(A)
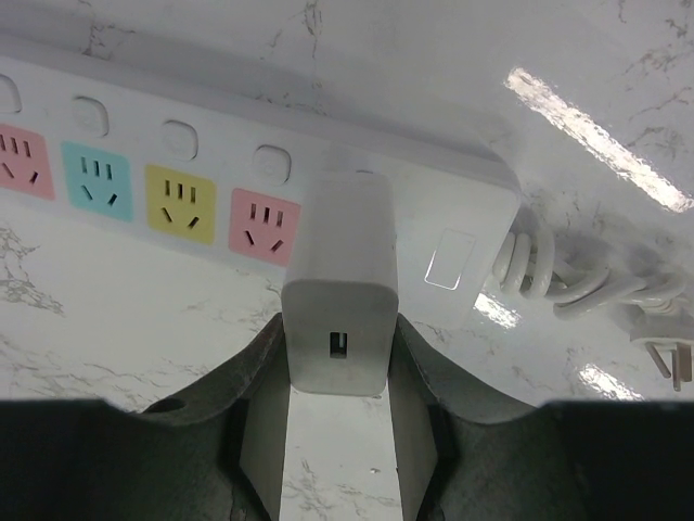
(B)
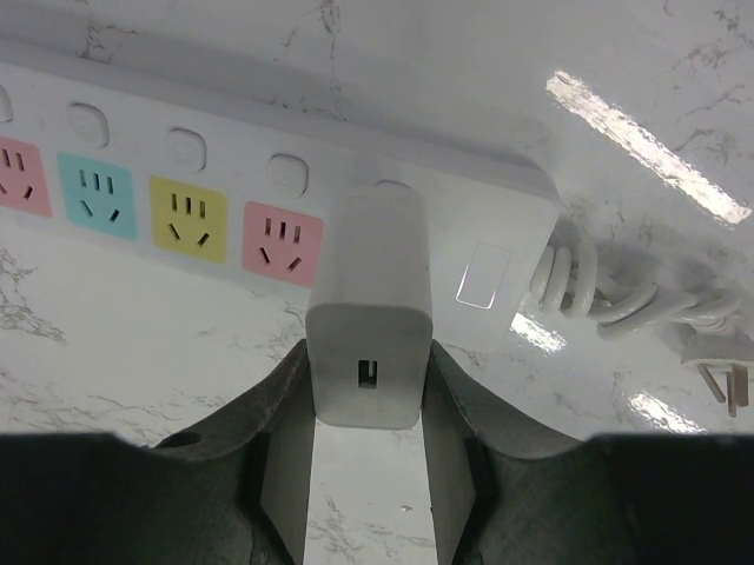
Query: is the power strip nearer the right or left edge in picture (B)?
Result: Left.
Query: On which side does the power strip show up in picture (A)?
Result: Right.
